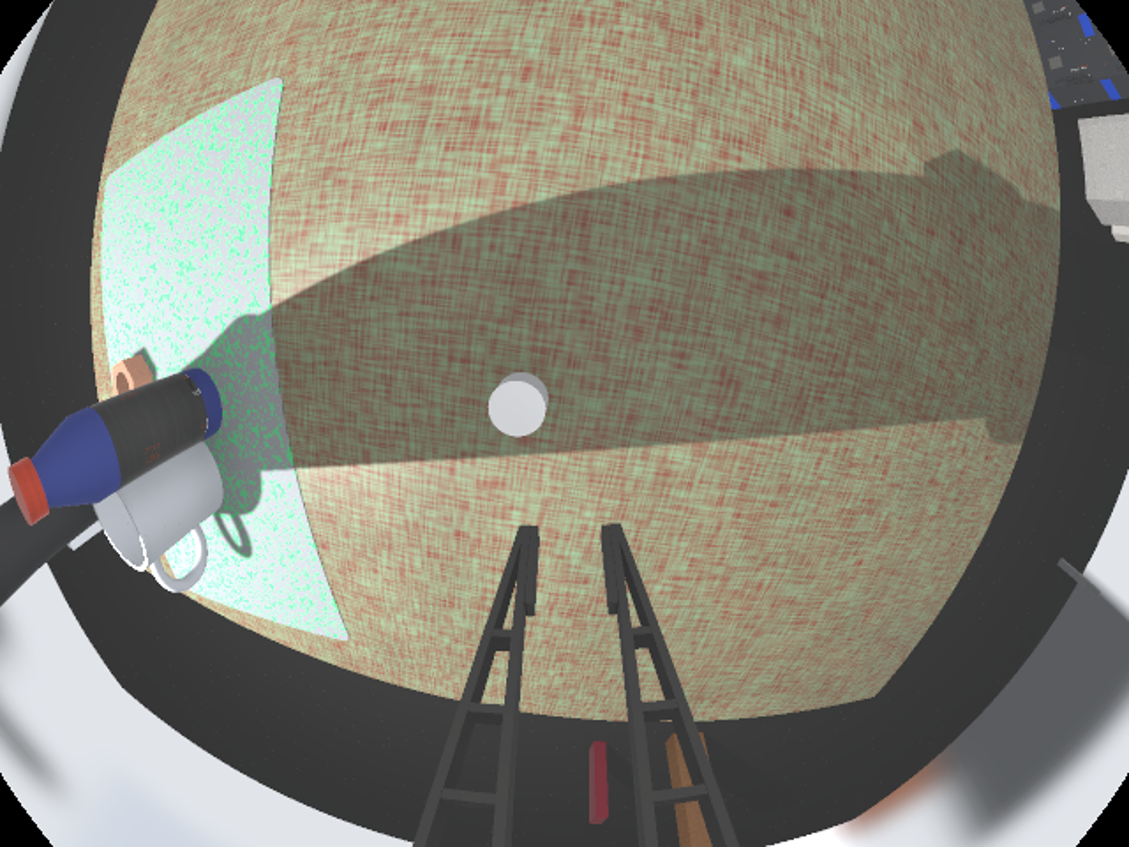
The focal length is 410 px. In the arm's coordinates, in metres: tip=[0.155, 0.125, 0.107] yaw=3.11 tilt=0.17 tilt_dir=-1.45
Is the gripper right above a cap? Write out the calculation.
Cap: at (519, 404)
Spot straight below the gripper: (573, 402)
Error right in the picture ≈ -0.024 m
Error up in the picture ≈ 0.004 m
Picture right, in the arm's axes = (cos(yaw), sin(yaw)) = (cos(3.11), sin(3.11)) = (-1.000, 0.032)
Picture up, in the arm's axes = (-sin(yaw), cos(yaw)) = (-0.032, -1.000)
Move = error right × picture right + error up × picture up = -0.024 × (-1.000, 0.032) + 0.004 × (-0.032, -1.000) = (0.024, -0.005) m
Target = tip + move = (0.155, 0.125) + (0.024, -0.005) = (0.179, 0.120) m
Distance to move = √(0.024² + (-0.005)²) = 0.025 m
Lined up (within 0.02 m)? 0.025 ≥ 0.02, so no
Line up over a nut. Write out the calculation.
Nut: at (133, 371)
Spot straight below the gripper: (573, 402)
Error right in the picture ≈ -0.319 m
Error up in the picture ≈ 0.038 m
Picture right, in the arm's axes = (cos(yaw), sin(yaw)) = (cos(3.11), sin(3.11)) = (-1.000, 0.032)
Picture up, in the arm's axes = (-sin(yaw), cos(yaw)) = (-0.032, -1.000)
Move = error right × picture right + error up × picture up = -0.319 × (-1.000, 0.032) + 0.038 × (-0.032, -1.000) = (0.318, -0.048) m
Target = tip + move = (0.155, 0.125) + (0.318, -0.048) = (0.473, 0.077) m
Distance to move = √(0.318² + (-0.048)²) = 0.322 m
Lined up before the move (within 0.02 m)? 0.322 ≥ 0.02, so no
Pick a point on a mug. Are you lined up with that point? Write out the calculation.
Mug: at (164, 514)
Spot straight below the gripper: (573, 402)
Error right in the picture ≈ -0.252 m
Error up in the picture ≈ -0.048 m
Picture right, in the arm's axes = (cos(yaw), sin(yaw)) = (cos(3.11), sin(3.11)) = (-1.000, 0.032)
Picture up, in the arm's axes = (-sin(yaw), cos(yaw)) = (-0.032, -1.000)
Move = error right × picture right + error up × picture up = -0.252 × (-1.000, 0.032) + (-0.048) × (-0.032, -1.000) = (0.254, 0.040) m
Target = tip + move = (0.155, 0.125) + (0.254, 0.040) = (0.409, 0.165) m
Distance to move = √(0.254² + 0.040²) = 0.257 m
Lined up (within 0.02 m)? 0.257 ≥ 0.02, so no
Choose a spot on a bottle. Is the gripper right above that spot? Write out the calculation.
Bottle: at (119, 440)
Spot straight below the gripper: (573, 402)
Error right in the picture ≈ -0.229 m
Error up in the picture ≈ 0.011 m (as if seen from straight overhead; perspective puts the point's pixel below the landing spot)
Picture right, in the arm's axes = (cos(yaw), sin(yaw)) = (cos(3.11), sin(3.11)) = (-1.000, 0.032)
Picture up, in the arm's axes = (-sin(yaw), cos(yaw)) = (-0.032, -1.000)
Move = error right × picture right + error up × picture up = -0.229 × (-1.000, 0.032) + 0.011 × (-0.032, -1.000) = (0.229, -0.018) m
Target = tip + move = (0.155, 0.125) + (0.229, -0.018) = (0.384, 0.107) m
Distance to move = √(0.229² + (-0.018)²) = 0.230 m
Lined up (within 0.02 m)? 0.230 ≥ 0.02, so no
